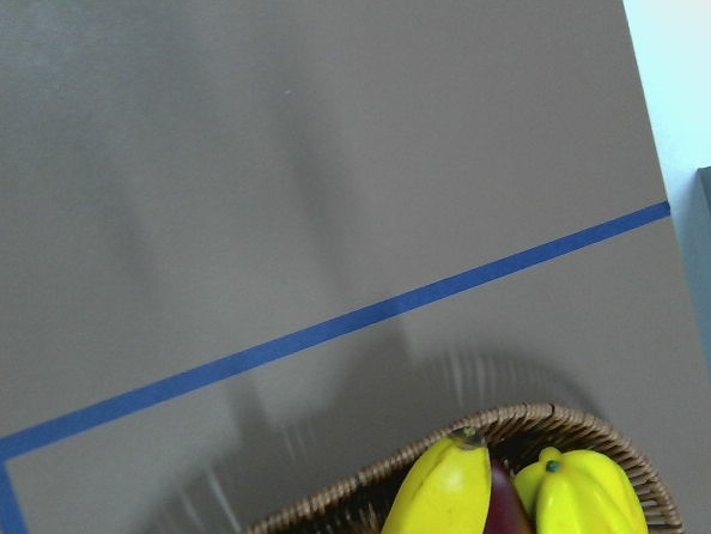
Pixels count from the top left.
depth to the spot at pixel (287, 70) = 28.3 cm
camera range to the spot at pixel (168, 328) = 26.3 cm
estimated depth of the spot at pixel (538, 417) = 27.4 cm
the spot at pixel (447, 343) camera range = 31.1 cm
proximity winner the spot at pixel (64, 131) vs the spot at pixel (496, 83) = the spot at pixel (64, 131)
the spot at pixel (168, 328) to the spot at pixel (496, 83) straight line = 22.7 cm
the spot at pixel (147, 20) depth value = 26.1 cm
